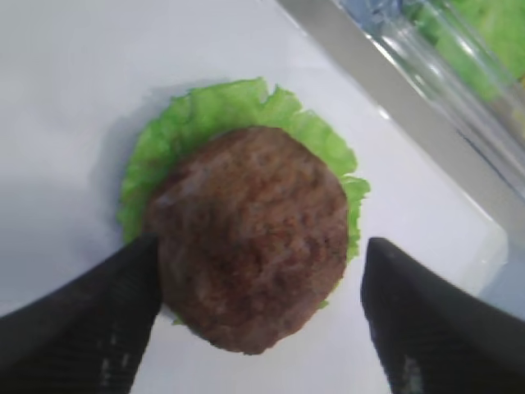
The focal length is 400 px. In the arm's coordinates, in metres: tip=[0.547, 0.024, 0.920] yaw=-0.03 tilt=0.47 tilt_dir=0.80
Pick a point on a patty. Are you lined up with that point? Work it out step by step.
Patty: at (247, 215)
Spot straight below the gripper: (232, 245)
Error right in the picture ≈ 0.007 m
Error up in the picture ≈ 0.011 m
Picture right, in the arm's axes = (cos(yaw), sin(yaw)) = (cos(-0.03), sin(-0.03)) = (1.000, -0.030)
Picture up, in the arm's axes = (-sin(yaw), cos(yaw)) = (0.030, 1.000)
Move = error right × picture right + error up × picture up = 0.007 × (1.000, -0.030) + 0.011 × (0.030, 1.000) = (0.007, 0.011) m
New position = tip + move = (0.547, 0.024) + (0.007, 0.011) = (0.554, 0.035) m
Distance to move = √(0.007² + 0.011²) = 0.013 m
Lined up (within 0.02 m)? 0.013 < 0.02, so yes
